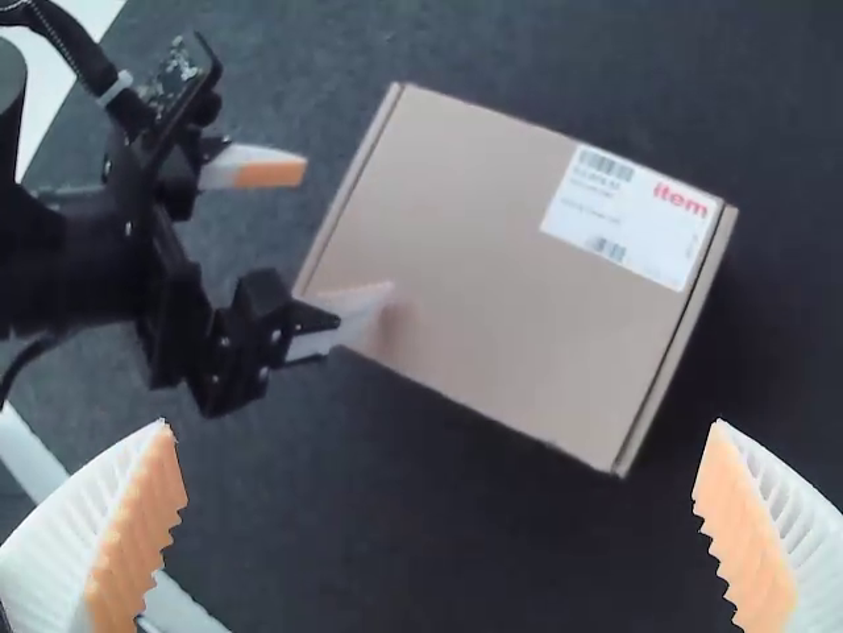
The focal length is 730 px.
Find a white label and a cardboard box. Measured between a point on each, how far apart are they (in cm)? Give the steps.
White label: pixel (615, 207), depth ≈ 29.7 cm
Cardboard box: pixel (551, 264), depth ≈ 30.1 cm
Gap in the image plane ≈ 3.7 cm
Depth gap = 30.1 − 29.7 = 0.4 cm
Distance = √(gap in the image plane² + depth gap²) = √(3.7² + 0.4²) = 3.7 cm
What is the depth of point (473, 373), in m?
0.31
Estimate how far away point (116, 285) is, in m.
0.26
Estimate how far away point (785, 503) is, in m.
0.10
